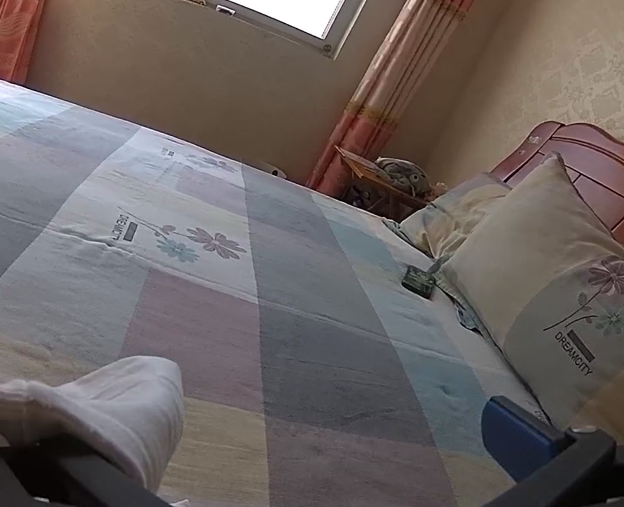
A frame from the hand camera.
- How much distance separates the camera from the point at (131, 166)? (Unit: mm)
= 981
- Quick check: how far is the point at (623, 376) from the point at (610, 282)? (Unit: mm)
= 192
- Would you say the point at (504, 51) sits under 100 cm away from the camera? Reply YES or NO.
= NO
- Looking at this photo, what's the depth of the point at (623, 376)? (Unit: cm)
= 65.8
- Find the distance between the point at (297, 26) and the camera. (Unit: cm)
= 221.2
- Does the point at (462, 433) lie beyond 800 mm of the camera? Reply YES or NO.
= NO
